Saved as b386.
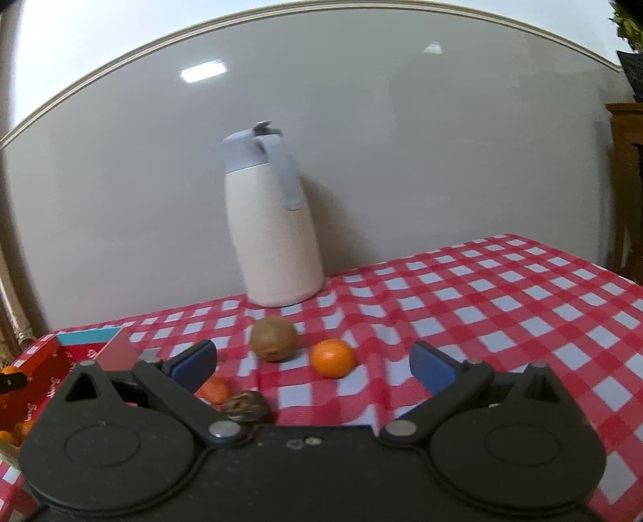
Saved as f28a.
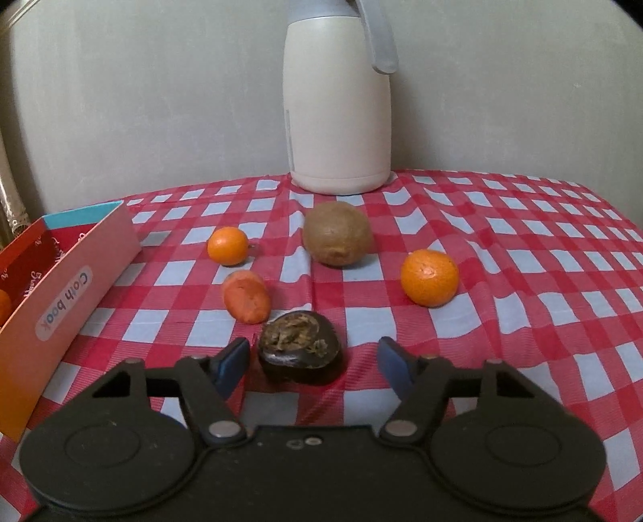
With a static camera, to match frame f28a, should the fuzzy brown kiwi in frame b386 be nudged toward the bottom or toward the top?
toward the top
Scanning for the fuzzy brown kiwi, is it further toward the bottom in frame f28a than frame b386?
no
